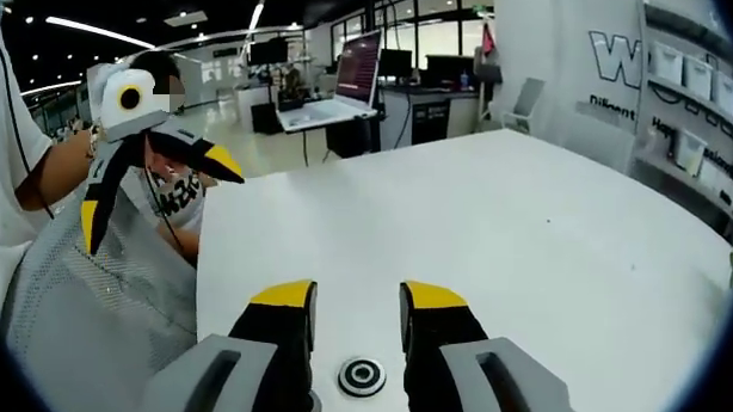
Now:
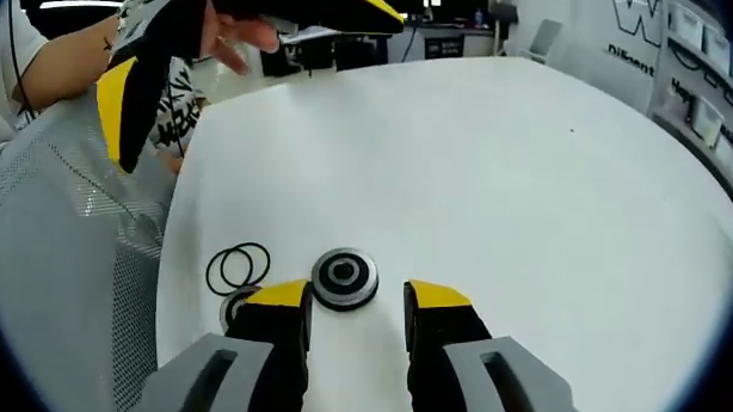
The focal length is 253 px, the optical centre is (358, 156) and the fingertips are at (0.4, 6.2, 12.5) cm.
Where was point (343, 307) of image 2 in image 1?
[361, 395]
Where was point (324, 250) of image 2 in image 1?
[346, 357]
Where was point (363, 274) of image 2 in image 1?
[376, 374]
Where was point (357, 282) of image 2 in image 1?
[372, 380]
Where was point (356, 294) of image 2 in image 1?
[372, 387]
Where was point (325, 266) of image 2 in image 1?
[348, 370]
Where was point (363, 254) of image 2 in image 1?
[375, 360]
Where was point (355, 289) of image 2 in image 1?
[371, 384]
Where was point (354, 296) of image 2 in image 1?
[370, 388]
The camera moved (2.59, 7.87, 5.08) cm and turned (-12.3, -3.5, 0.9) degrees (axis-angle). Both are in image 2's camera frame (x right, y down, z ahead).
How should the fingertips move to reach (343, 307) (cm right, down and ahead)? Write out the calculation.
In image 1: (361, 395)
Lens distortion: too large to triangulate
Depth by eye ~ 13.3 cm
Right of the camera ~ -0.9 cm
Down from the camera ~ 9.1 cm
Offset = (right, down, depth) - fingertips = (-0.9, 9.1, 13.3) - (0.4, 6.2, 12.5) = (-1.3, 2.9, 0.8) cm
Between the fingers? no
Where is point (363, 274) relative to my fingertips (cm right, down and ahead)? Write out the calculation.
In image 1: (376, 374)
Lens distortion: too large to triangulate
Depth by eye ~ 14.4 cm
Right of the camera ~ 0.3 cm
Down from the camera ~ 7.2 cm
Offset = (right, down, depth) - fingertips = (0.3, 7.2, 14.4) - (0.4, 6.2, 12.5) = (-0.1, 1.0, 1.9) cm
Between the fingers? no
